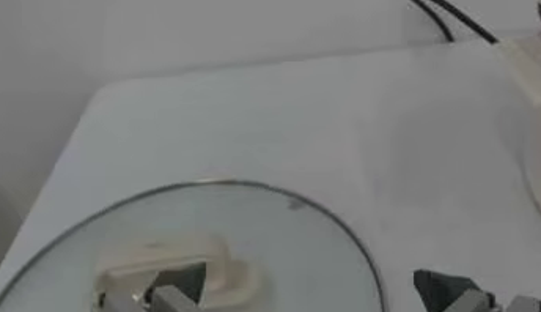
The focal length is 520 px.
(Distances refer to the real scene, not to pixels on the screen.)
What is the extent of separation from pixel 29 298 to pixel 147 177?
153mm

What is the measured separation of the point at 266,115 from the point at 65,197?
21.6 cm

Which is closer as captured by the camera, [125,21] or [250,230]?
[250,230]

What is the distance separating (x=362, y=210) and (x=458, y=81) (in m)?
0.23

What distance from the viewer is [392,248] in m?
0.39

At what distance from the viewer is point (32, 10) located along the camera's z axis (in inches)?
23.90

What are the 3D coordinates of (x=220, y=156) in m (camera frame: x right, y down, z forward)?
(-0.048, 0.001, 0.508)

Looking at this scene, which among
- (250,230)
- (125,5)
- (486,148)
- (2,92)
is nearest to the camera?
(250,230)

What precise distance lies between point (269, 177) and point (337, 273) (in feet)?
0.44

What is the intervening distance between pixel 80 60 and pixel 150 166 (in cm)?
22.0

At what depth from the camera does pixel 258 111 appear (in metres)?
0.57

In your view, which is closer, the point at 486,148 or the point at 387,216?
the point at 387,216

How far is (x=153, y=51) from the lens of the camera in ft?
2.11

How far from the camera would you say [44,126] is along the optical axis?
2.267ft

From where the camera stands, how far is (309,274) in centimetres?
37.0

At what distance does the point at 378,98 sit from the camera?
562 mm

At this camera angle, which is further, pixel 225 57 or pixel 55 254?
pixel 225 57

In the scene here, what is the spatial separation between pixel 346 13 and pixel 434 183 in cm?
27.6

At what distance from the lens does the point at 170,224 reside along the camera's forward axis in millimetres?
428

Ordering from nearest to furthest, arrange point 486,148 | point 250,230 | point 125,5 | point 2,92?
1. point 250,230
2. point 486,148
3. point 125,5
4. point 2,92

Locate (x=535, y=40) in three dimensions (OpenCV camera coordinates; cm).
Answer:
(17.9, -7.8, 34.2)

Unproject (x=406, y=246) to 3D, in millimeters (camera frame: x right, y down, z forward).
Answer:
(103, 68, 389)

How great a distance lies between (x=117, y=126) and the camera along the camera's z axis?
57.5 cm
